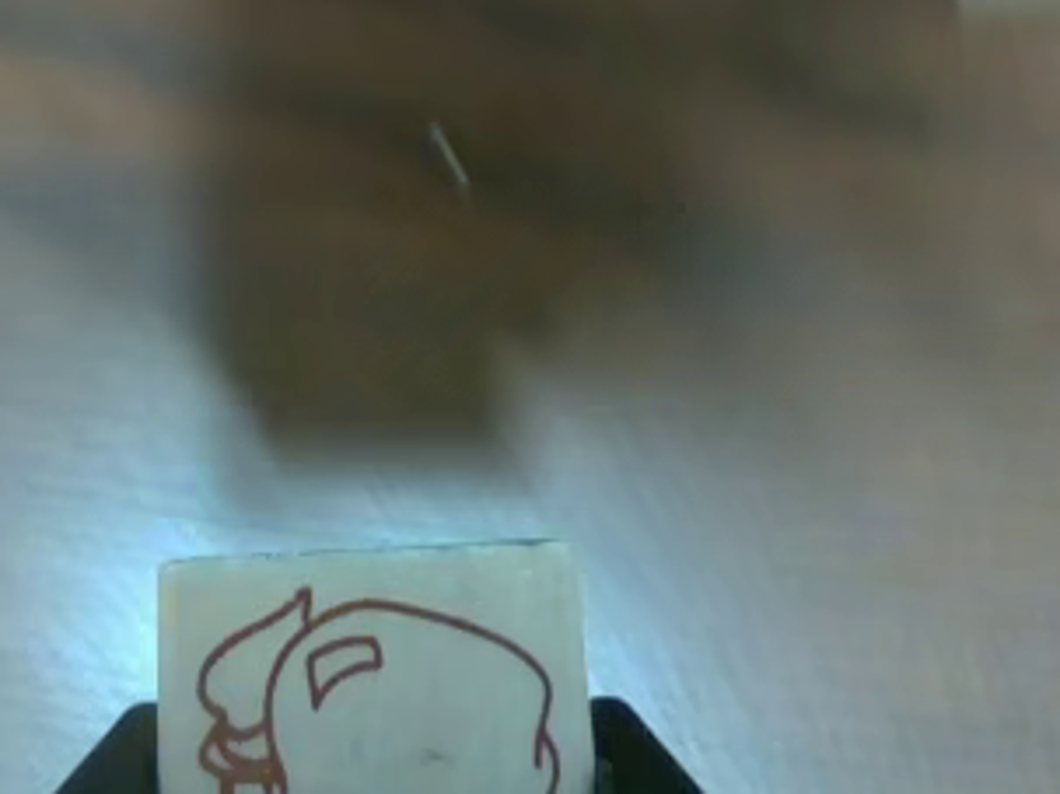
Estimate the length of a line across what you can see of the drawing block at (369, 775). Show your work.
True size ≈ 3.0 cm
Endpoints: (162, 786), (592, 765)
Size in pixels = sqrt((592 - 162)^2 + (786 - 765)^2) = 431 px
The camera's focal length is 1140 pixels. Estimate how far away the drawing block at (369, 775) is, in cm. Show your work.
Distance from the camera = focal length * true size / size in pixels = 1140 * 3.0 / 431 = 7.9 cm
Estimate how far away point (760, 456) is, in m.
0.13
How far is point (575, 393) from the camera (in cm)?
13.2
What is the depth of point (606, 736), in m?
0.08
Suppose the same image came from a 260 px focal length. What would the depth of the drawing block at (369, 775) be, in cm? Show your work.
Distance from the camera = focal length * true size / size in pixels = 260 * 3.0 / 431 = 1.8 cm
